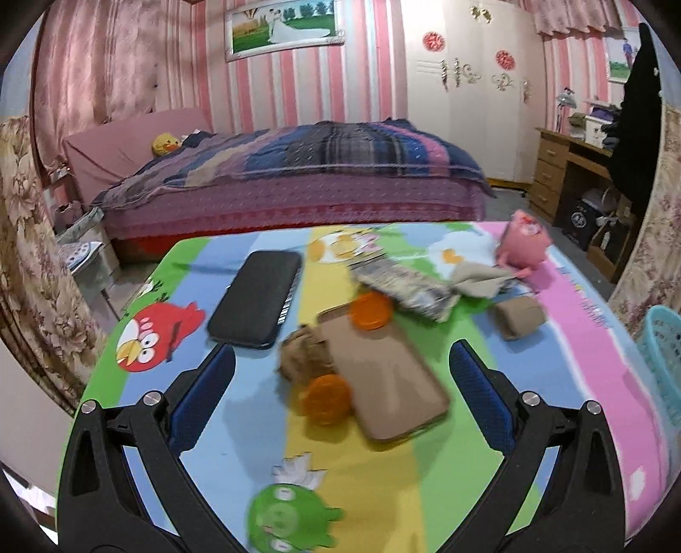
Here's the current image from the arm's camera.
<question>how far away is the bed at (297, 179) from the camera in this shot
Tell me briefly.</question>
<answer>Along the camera's viewing axis, the bed at (297, 179) is 100.2 centimetres out.</answer>
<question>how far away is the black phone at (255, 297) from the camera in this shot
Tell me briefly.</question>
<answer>Along the camera's viewing axis, the black phone at (255, 297) is 28.3 centimetres out.</answer>
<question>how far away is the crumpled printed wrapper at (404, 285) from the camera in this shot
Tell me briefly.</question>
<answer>Along the camera's viewing axis, the crumpled printed wrapper at (404, 285) is 27.6 centimetres out.</answer>
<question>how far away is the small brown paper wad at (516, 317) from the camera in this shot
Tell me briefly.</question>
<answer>Along the camera's viewing axis, the small brown paper wad at (516, 317) is 22.0 centimetres out.</answer>
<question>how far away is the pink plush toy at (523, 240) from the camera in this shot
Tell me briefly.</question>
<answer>Along the camera's viewing axis, the pink plush toy at (523, 240) is 29.1 centimetres out.</answer>
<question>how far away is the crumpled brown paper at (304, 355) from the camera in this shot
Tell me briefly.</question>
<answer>Along the camera's viewing axis, the crumpled brown paper at (304, 355) is 20.0 centimetres out.</answer>
